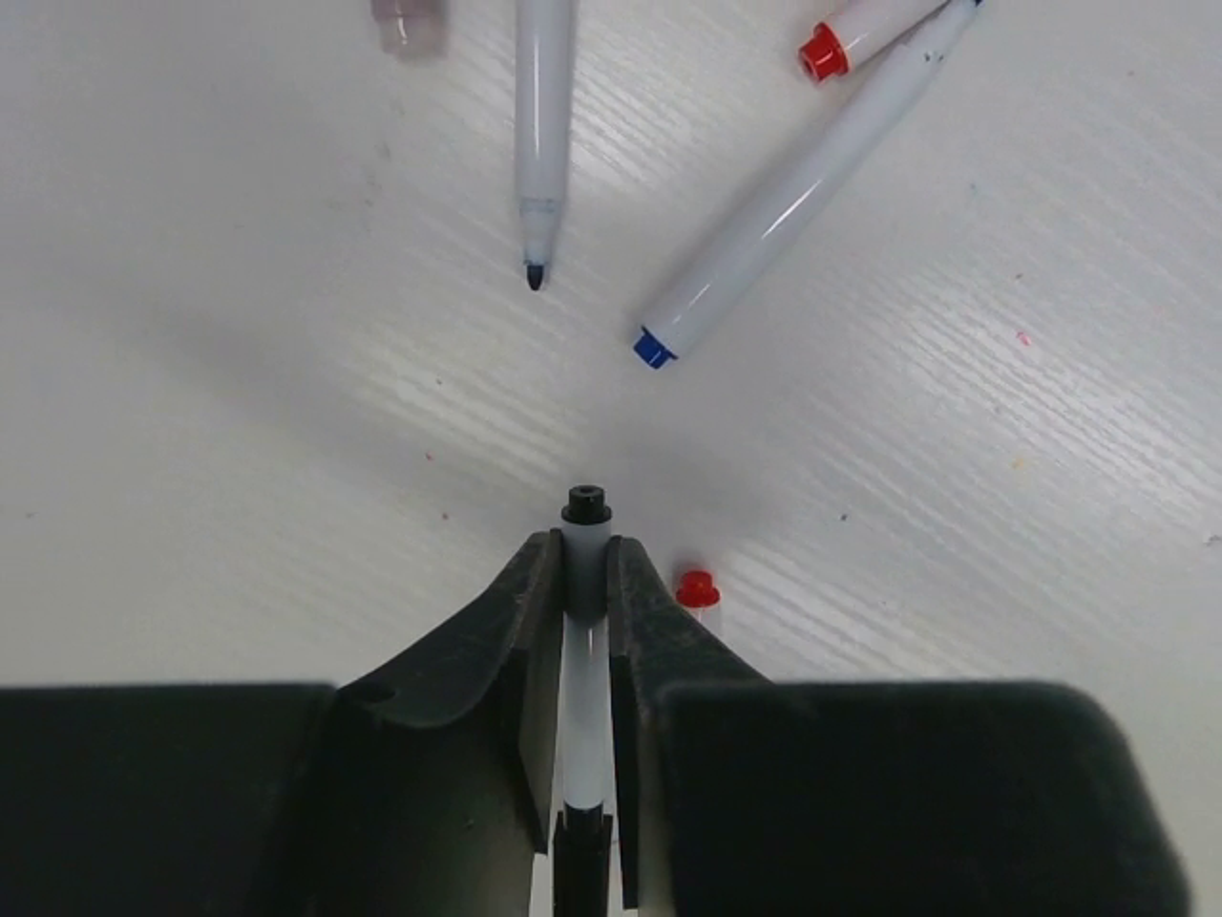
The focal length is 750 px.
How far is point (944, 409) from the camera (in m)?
0.150
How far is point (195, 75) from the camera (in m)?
0.142
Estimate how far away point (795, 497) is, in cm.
15.8
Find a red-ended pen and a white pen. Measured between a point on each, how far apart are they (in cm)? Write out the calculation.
Red-ended pen: at (854, 33), depth ≈ 12.6 cm
White pen: at (787, 201), depth ≈ 13.7 cm
Difference in the image plane ≈ 2.6 cm
Depth difference = 13.7 - 12.6 = 1.1 cm
Distance = √(difference in the image plane² + depth difference²) = √(2.6² + 1.1²) = 2.8 cm
